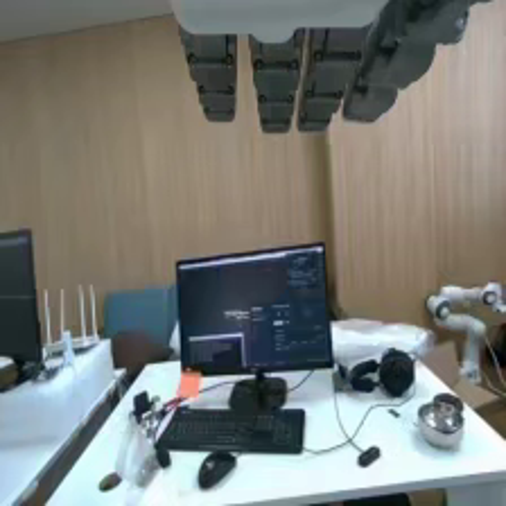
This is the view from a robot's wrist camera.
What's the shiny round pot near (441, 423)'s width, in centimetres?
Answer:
10.5 cm or so.
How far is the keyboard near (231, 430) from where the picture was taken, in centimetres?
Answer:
Roughly 95.7 cm from the viewpoint.
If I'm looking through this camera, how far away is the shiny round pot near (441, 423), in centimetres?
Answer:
82.2 cm from the camera.
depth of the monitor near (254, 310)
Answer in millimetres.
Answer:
It's about 1109 mm away.
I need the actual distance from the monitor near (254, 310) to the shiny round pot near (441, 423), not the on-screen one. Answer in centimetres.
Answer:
approx 61.0 cm
